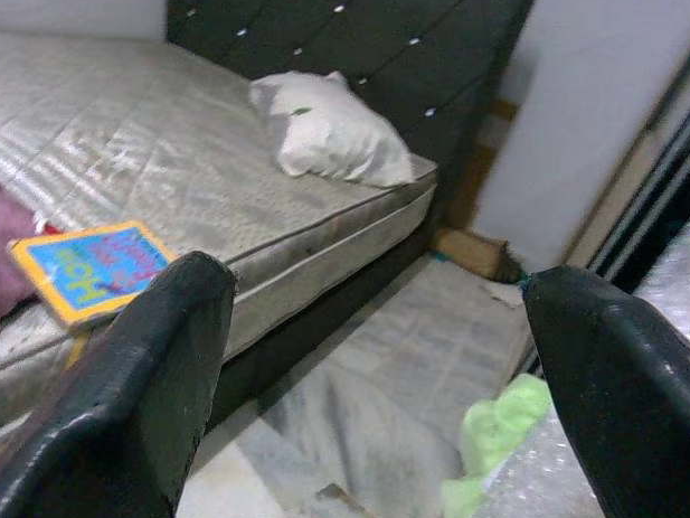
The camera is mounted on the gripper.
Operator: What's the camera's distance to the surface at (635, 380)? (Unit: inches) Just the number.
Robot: 3
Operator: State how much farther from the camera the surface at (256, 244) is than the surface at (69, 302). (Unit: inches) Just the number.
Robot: 10
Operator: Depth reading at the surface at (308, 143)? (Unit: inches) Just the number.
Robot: 44
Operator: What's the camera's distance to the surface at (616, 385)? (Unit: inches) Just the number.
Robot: 3
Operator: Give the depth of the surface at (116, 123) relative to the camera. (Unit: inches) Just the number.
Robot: 43
